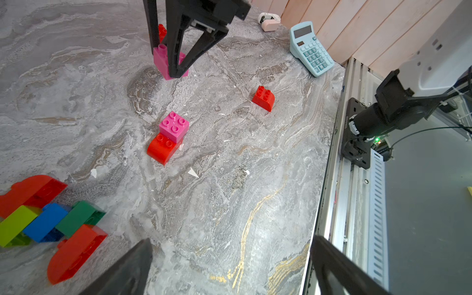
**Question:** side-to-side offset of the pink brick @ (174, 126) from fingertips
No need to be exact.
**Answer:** 0.08 m to the left, more or less.

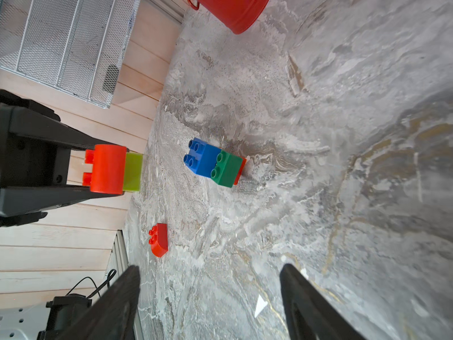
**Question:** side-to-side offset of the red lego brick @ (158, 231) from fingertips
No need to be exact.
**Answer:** 0.10 m to the left, more or less.

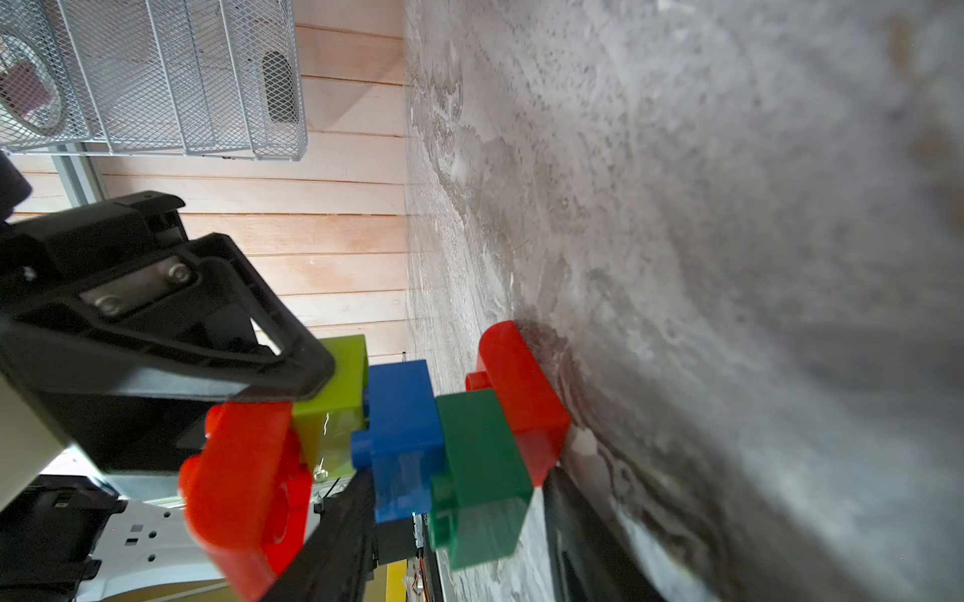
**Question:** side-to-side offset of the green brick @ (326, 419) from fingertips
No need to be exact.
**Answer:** 0.04 m to the left, more or less.

